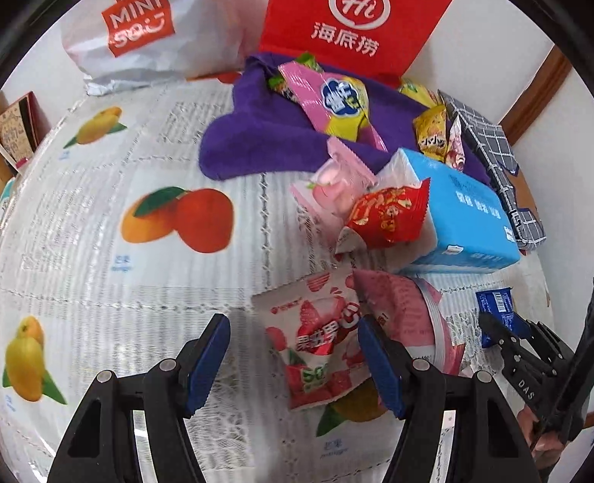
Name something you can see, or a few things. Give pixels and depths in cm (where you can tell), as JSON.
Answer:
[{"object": "pale pink snack", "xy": [337, 183], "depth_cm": 15.3}, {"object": "strawberry snack pouch", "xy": [318, 340], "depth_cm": 11.2}, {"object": "pink wrapped snack", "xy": [405, 321], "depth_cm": 10.9}, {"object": "red snack", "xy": [386, 216], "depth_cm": 12.8}, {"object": "red Hi bag", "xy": [352, 30]}, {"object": "white Miniso bag", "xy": [146, 34]}]

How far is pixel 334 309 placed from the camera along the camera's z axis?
0.123m

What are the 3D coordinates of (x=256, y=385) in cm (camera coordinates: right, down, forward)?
(-2.2, 7.8, 10.9)

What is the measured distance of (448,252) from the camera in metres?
0.130

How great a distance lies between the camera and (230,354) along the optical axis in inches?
4.52

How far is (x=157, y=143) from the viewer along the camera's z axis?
0.561ft

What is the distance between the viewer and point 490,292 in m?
0.182

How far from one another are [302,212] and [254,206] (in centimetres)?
3.5

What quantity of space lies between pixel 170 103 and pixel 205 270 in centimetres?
20.6

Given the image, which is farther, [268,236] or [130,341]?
[268,236]

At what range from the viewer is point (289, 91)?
22.2 cm

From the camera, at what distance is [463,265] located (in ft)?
0.538

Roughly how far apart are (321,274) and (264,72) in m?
0.232

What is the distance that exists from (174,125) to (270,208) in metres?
0.136

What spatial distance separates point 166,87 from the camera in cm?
21.9

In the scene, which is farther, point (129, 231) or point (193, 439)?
point (129, 231)

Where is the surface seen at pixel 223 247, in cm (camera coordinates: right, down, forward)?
(-4.7, 0.3, 14.5)
